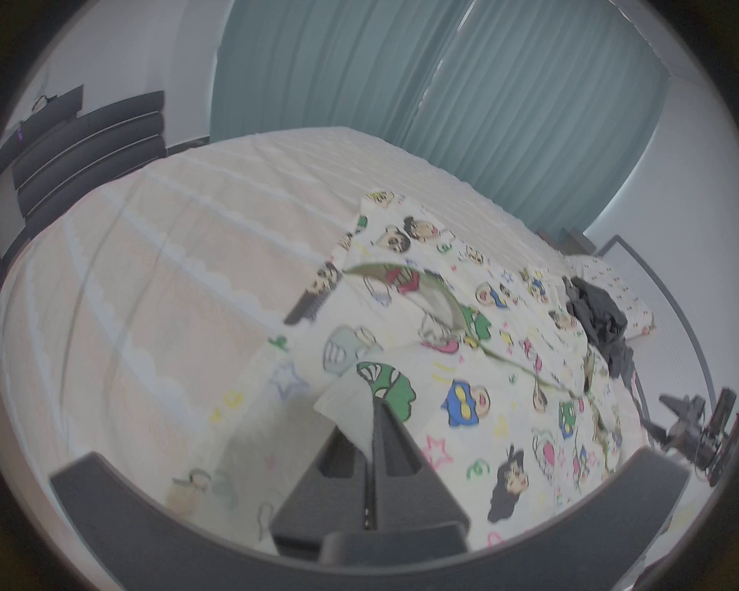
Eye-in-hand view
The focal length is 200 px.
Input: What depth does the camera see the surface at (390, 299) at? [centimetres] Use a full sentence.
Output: From the viewpoint of this photo, the surface at (390, 299) is 17.8 centimetres away.
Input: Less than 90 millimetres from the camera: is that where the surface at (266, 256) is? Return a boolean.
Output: false
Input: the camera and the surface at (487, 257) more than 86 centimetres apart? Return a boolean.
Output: false
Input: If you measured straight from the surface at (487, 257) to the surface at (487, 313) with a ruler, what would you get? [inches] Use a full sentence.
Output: Between the surface at (487, 257) and the surface at (487, 313), the distance is 7.2 inches.
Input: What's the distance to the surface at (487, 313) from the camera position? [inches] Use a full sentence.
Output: Seen from the camera, the surface at (487, 313) lies at a depth of 8.5 inches.
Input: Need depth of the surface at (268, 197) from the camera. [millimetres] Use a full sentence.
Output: The distance from the camera to the surface at (268, 197) is 220 millimetres.
